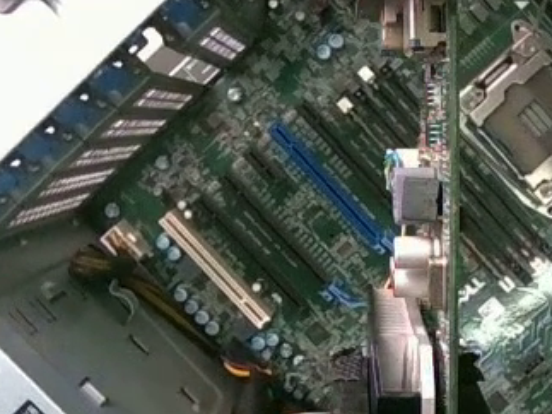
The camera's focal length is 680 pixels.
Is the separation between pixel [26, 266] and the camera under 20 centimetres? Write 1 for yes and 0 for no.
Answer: 0
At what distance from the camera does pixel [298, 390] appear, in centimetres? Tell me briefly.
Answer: Pixel [298, 390] is at a depth of 40 centimetres.
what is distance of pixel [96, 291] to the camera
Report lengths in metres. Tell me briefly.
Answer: The z-distance from the camera to pixel [96, 291] is 0.37 metres.
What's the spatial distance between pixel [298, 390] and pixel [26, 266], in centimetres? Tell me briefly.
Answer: The distance separating pixel [298, 390] and pixel [26, 266] is roughly 17 centimetres.
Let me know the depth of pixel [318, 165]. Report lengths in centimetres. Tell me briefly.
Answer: Pixel [318, 165] sits 39 centimetres from the camera.
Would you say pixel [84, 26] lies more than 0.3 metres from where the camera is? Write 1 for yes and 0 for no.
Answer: 0
